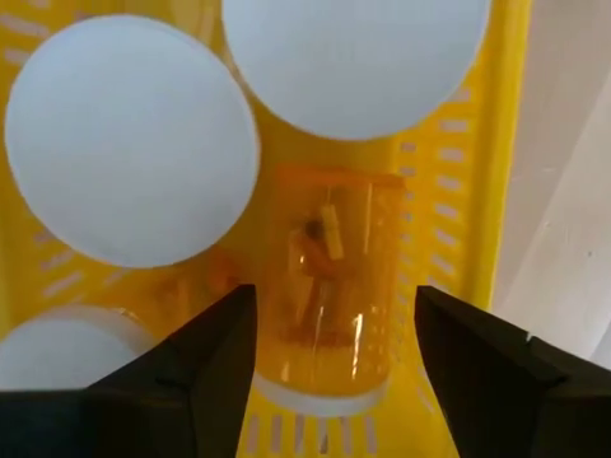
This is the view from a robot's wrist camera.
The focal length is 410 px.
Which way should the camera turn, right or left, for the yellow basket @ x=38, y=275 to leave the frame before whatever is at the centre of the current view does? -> Right
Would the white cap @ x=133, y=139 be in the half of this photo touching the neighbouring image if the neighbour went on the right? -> No
